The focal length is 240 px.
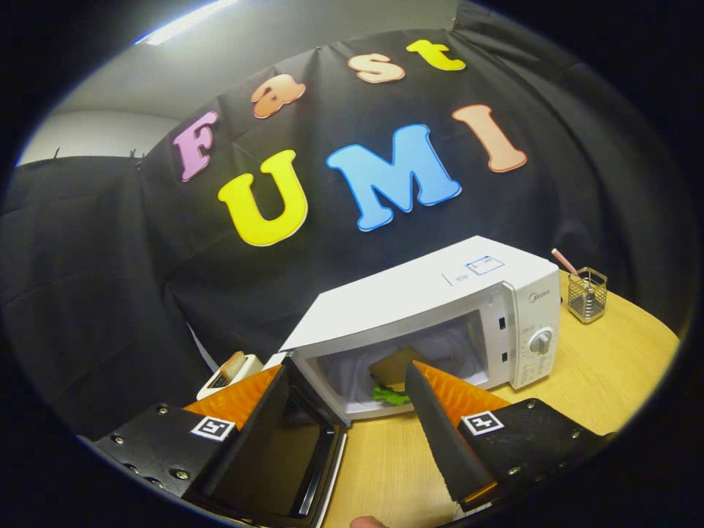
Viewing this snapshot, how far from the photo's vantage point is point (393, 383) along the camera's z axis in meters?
0.335

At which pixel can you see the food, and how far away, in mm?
(392,378), 343 mm

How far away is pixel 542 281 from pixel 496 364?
155 mm

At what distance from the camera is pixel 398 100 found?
0.602 metres

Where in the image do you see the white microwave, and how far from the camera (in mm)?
(449,301), 253 mm

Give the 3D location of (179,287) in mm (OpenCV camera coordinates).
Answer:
(-736, 105, 831)

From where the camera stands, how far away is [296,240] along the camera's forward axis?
2.428 feet

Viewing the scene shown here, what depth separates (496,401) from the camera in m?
0.080

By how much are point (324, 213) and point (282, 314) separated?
416 millimetres

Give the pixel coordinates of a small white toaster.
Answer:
(229,372)

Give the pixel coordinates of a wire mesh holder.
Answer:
(587, 295)

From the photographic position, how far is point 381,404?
0.337 m

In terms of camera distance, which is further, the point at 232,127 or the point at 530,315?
the point at 232,127

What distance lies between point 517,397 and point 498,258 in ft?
0.858

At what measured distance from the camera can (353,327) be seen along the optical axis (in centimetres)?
28.1

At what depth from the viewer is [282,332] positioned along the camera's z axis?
79.7 cm

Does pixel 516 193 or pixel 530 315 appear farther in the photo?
pixel 516 193

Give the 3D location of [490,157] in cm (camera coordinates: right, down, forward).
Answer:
(43.2, -38.5, 58.6)

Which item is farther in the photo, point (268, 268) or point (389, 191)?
point (268, 268)

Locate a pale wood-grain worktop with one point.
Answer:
(603, 374)

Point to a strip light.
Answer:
[185,23]

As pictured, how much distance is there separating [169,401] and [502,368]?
3.450 feet

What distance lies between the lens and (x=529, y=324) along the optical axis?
0.227 metres
